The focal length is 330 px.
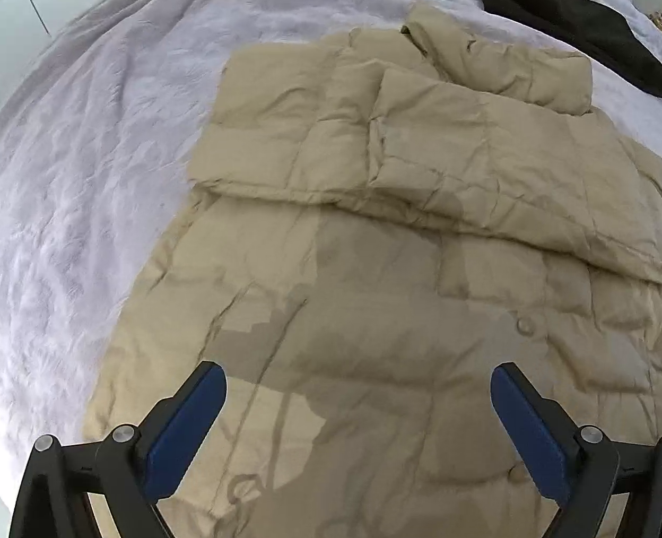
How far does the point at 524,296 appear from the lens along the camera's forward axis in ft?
0.68

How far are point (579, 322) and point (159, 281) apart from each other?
31.2cm

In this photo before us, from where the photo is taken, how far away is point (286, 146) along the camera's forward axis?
0.23 m

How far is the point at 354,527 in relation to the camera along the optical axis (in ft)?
0.48

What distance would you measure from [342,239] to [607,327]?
228mm

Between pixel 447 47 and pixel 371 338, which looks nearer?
pixel 371 338

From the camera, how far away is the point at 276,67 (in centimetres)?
24.9

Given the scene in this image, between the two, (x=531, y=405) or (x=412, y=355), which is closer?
(x=531, y=405)

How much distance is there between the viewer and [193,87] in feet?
0.98

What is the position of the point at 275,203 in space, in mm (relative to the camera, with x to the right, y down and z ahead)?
(-40, -47, 233)

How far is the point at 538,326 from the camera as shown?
197mm

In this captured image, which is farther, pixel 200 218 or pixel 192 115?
pixel 192 115

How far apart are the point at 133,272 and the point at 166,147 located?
0.407 ft

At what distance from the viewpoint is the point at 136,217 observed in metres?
0.25

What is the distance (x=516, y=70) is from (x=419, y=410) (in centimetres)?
34.1

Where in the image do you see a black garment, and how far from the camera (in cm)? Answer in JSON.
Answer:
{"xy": [572, 31], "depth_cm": 35.9}

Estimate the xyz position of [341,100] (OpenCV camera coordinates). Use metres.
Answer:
(0.007, -0.137, 0.243)

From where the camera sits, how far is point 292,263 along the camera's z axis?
21.4 centimetres

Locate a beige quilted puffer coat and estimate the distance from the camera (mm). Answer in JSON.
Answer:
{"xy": [407, 238], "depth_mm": 227}
